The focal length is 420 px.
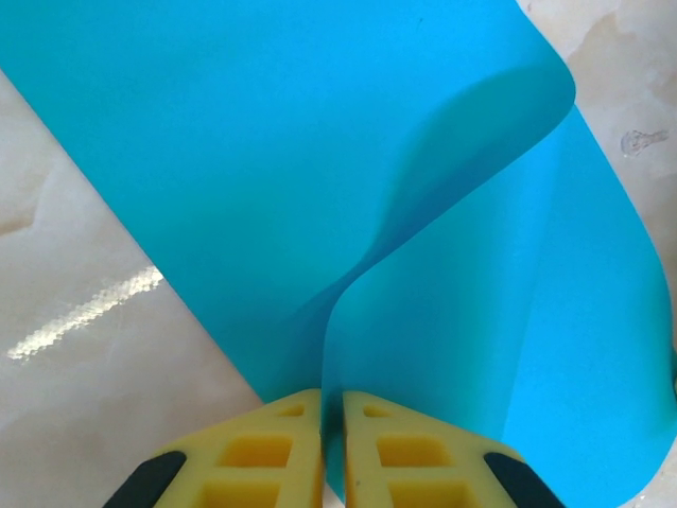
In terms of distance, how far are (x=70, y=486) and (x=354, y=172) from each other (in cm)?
8.8

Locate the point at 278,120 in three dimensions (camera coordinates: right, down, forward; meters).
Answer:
(-0.012, -0.027, 0.084)

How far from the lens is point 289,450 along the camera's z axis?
67mm

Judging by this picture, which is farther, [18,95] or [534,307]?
[534,307]

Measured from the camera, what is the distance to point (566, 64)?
9.8 centimetres

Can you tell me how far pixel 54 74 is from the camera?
75 mm

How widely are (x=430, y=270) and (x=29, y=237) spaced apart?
0.08 m

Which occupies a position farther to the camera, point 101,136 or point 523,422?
point 523,422

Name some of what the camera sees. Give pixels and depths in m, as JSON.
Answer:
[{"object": "sheet", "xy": [317, 158], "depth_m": 0.087}]

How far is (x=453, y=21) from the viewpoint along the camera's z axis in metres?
0.09

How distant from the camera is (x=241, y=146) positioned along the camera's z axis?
0.273 feet

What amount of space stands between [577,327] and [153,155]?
0.11 meters

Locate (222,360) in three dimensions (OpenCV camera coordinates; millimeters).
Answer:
(-25, 22, 88)

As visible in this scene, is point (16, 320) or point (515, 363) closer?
point (16, 320)

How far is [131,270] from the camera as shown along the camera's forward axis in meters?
0.08

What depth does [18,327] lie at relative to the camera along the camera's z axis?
78 millimetres

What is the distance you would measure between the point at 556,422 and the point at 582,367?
1.5 centimetres

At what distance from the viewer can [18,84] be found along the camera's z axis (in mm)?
74
